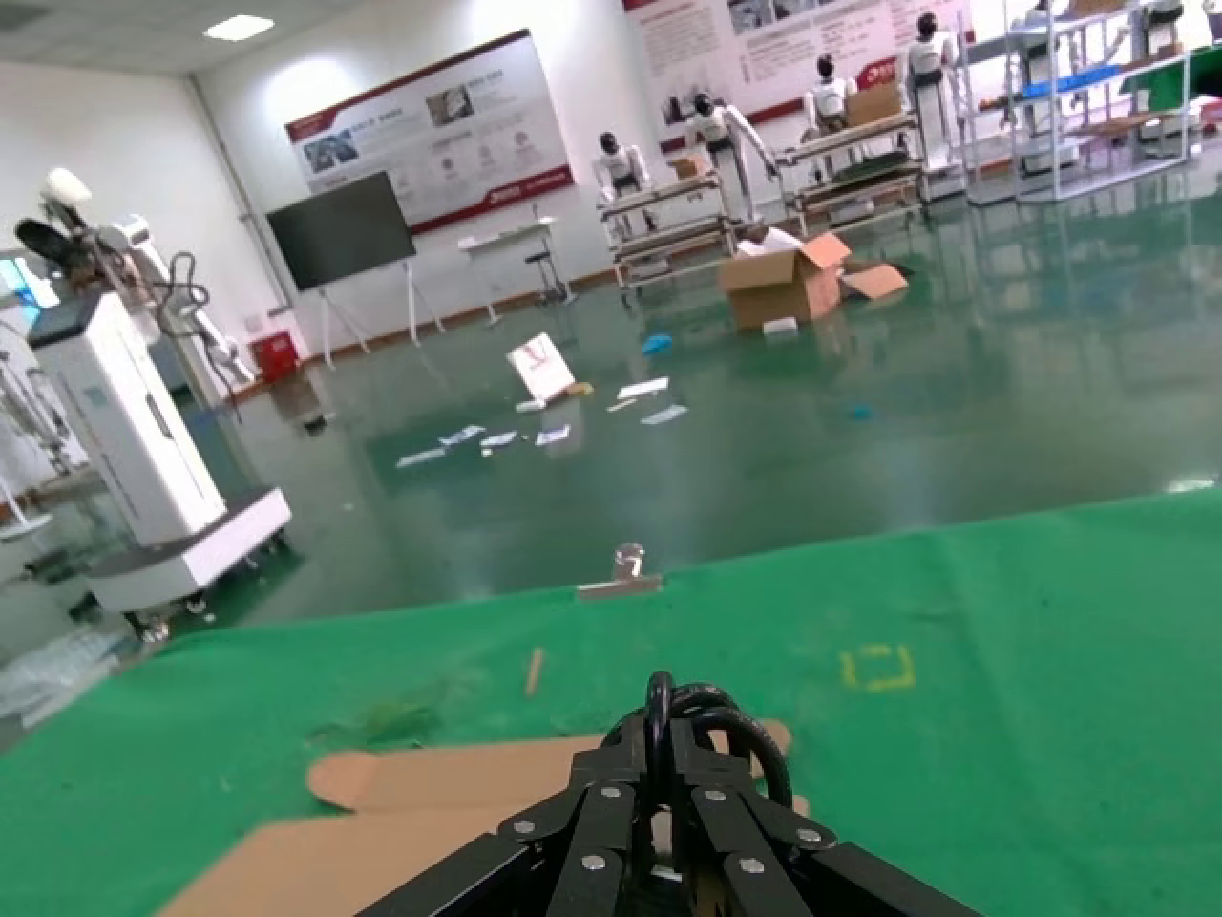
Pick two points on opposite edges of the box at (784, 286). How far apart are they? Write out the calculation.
True size ≈ 60.9 cm
Edge pixels: (732, 301), (838, 271)
Apparent size = √((838 − 732)² + (301 − 271)²) = 110 px
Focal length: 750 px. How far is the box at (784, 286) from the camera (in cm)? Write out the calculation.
Depth = focal length × true size / apparent size = 750 × 60.9 / 110 = 415.2 cm
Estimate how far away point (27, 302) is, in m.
6.083
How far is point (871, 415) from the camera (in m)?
2.934
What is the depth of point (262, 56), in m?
7.012
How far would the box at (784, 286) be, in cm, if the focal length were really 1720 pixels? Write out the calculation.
Depth = focal length × true size / apparent size = 1720 × 60.9 / 110 = 952.3 cm
